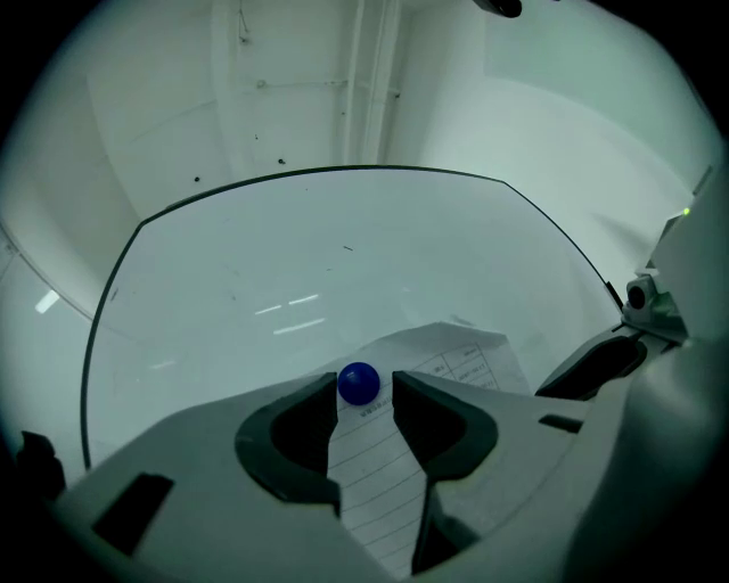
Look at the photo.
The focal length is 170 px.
Who is nearer to the camera, point x=342, y=295 or the blue magnet located at x=358, y=383? Answer in a sentence.
Answer: Comparing point x=342, y=295 with the blue magnet located at x=358, y=383, the nearer to the camera is the blue magnet located at x=358, y=383.
What depth would a depth sensor at the camera report for point x=409, y=191? Answer in a sentence.
Answer: The scene depth at point x=409, y=191 is 295 mm.
Give me the range from the camera to point x=386, y=339. Answer in a sentence.
Answer: The range from the camera to point x=386, y=339 is 135 mm.
How far do you reckon point x=386, y=339 is from the blue magnet located at x=358, y=383? Answer in a sentence.
Answer: As the crow flies, point x=386, y=339 to the blue magnet located at x=358, y=383 is 42 mm.
